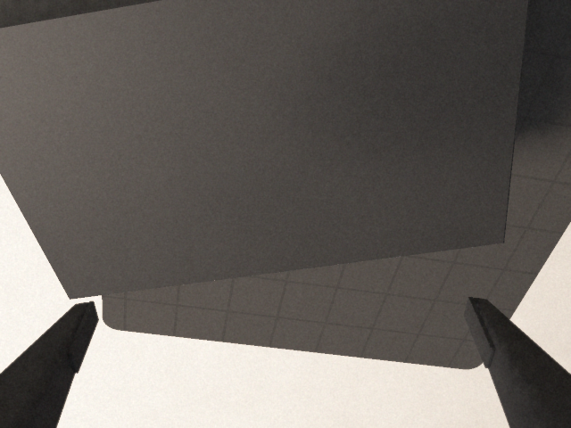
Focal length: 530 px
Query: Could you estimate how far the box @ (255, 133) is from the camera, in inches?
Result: roughly 8.0 in
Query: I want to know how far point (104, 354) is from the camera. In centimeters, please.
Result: roughly 39.9 cm
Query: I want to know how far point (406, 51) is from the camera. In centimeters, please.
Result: roughly 18.5 cm
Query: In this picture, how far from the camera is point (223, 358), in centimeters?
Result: roughly 40.5 cm
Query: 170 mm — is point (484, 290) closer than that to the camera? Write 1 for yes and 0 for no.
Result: 0
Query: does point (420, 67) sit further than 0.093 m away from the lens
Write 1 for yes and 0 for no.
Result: 1
